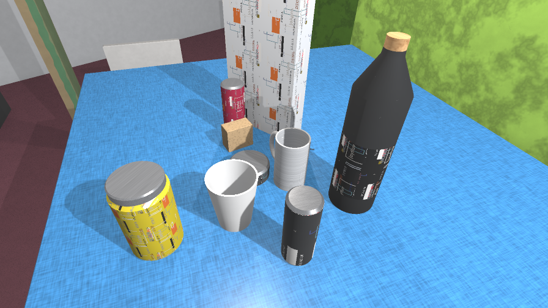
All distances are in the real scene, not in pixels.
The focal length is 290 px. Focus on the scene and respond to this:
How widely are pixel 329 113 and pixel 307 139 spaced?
29.2cm

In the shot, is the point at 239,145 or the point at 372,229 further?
the point at 239,145

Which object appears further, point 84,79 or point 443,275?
point 84,79

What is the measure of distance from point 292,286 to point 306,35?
0.45m

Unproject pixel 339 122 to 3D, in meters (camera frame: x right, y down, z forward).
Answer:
(0.175, -0.085, 0.781)

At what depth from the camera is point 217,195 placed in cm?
43.2

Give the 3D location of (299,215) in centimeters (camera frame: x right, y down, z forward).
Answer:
(3.4, 8.0, 37.7)

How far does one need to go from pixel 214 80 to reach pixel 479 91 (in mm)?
767

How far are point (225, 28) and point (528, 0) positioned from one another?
0.67 meters

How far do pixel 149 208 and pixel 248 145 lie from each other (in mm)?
335

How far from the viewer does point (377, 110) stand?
40.3 centimetres

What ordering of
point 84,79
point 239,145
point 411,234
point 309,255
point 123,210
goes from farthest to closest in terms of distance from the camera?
point 84,79 → point 239,145 → point 411,234 → point 309,255 → point 123,210

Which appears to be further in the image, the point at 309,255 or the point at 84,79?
the point at 84,79

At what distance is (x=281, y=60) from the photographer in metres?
0.59

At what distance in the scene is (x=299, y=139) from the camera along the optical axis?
0.57m

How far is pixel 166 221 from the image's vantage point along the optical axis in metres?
0.42

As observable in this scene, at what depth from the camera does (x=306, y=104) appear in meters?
0.85

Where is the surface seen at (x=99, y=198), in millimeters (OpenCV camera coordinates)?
(-332, 84, 552)

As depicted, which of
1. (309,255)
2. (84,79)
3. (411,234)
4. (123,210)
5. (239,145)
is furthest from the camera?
(84,79)

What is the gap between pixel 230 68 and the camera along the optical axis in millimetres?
691

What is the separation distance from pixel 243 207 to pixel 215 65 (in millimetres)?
723

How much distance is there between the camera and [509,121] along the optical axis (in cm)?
72.6

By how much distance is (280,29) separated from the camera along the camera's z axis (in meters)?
0.56
